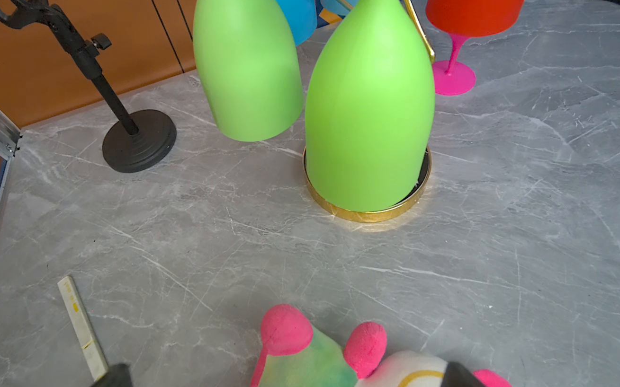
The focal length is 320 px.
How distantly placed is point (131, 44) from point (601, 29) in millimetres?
752

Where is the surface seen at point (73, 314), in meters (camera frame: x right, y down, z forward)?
(-0.263, 0.125, 0.332)

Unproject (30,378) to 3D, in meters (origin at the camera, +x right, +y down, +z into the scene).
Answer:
(-0.292, 0.181, 0.307)

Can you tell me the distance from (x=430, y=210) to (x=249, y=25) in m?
0.27

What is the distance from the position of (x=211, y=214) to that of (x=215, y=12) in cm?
24.7

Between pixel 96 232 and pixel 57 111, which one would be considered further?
pixel 57 111

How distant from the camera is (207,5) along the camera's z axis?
204mm

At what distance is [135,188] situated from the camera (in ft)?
1.42

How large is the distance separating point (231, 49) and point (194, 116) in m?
0.32

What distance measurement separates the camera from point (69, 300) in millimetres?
341

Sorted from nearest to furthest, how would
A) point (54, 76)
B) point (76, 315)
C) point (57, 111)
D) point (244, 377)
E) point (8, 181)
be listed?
1. point (244, 377)
2. point (76, 315)
3. point (8, 181)
4. point (54, 76)
5. point (57, 111)

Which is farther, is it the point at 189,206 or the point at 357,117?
the point at 189,206

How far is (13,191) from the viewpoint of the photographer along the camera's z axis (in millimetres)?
449

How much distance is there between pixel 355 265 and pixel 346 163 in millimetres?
184

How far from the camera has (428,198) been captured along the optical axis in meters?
0.39

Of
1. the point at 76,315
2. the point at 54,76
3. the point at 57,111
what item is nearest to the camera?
the point at 76,315

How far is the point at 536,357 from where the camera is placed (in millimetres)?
291

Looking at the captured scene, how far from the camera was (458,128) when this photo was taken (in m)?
0.44

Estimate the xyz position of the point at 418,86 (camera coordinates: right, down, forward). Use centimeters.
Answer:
(5.5, -5.1, 16.9)

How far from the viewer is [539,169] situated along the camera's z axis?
39.6 cm

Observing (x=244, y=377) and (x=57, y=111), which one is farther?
(x=57, y=111)

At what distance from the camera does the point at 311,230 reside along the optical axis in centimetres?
37.5

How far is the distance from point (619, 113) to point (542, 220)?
0.647 feet
